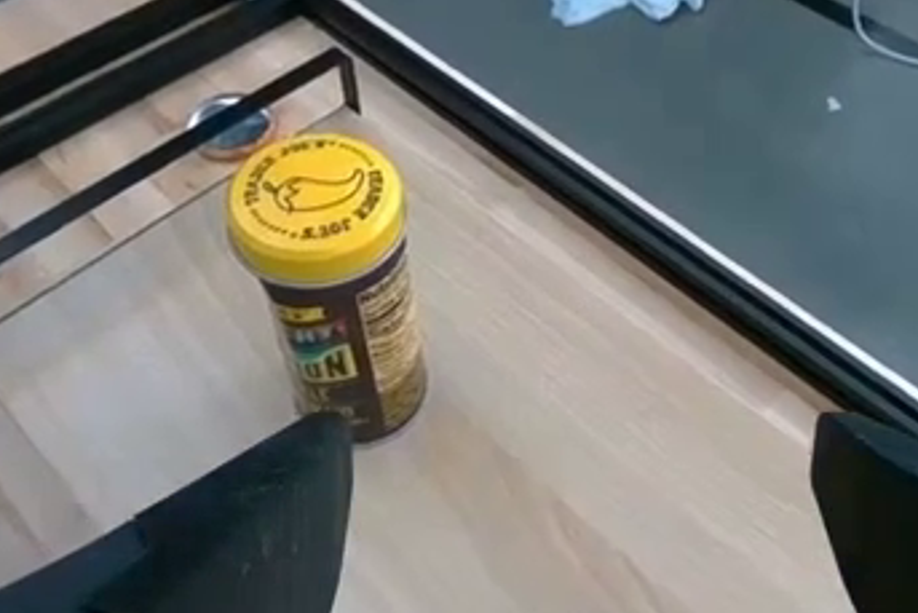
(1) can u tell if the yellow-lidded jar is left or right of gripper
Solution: left
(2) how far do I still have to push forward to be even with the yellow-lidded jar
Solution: about 13.7 cm
